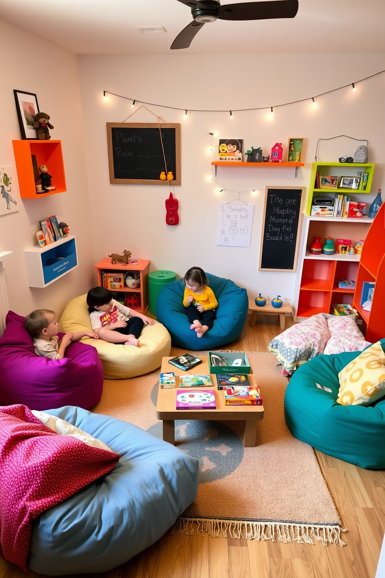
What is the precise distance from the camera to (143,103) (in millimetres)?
3855

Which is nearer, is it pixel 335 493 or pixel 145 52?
pixel 335 493

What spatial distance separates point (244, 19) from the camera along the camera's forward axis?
6.70 ft

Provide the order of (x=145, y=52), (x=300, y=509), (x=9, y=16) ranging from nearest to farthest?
1. (x=300, y=509)
2. (x=9, y=16)
3. (x=145, y=52)

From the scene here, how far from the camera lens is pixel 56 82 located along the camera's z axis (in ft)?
11.1

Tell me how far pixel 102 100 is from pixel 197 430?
328 cm

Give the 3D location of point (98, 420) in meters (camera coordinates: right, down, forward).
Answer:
(-0.55, 0.77, 2.26)

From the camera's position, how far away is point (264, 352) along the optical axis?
11.8ft

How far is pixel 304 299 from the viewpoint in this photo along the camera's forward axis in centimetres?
437

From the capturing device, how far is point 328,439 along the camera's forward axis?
91.8 inches

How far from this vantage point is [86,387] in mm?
2650

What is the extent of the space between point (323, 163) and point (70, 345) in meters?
2.82

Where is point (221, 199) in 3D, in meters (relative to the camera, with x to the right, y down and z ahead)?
(0.31, -0.96, 4.09)

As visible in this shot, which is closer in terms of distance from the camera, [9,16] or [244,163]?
[9,16]

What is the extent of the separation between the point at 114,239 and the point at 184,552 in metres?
3.23

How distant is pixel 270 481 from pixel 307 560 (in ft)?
1.46

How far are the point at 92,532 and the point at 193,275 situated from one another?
7.87 ft

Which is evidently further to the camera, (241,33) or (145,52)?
(145,52)

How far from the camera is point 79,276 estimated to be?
4105 mm

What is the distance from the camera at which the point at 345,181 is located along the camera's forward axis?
3.79m

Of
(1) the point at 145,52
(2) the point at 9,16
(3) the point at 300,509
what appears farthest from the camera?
(1) the point at 145,52

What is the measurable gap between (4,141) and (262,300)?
9.15ft

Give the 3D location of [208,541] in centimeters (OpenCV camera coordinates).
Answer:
(8, 125, 190)
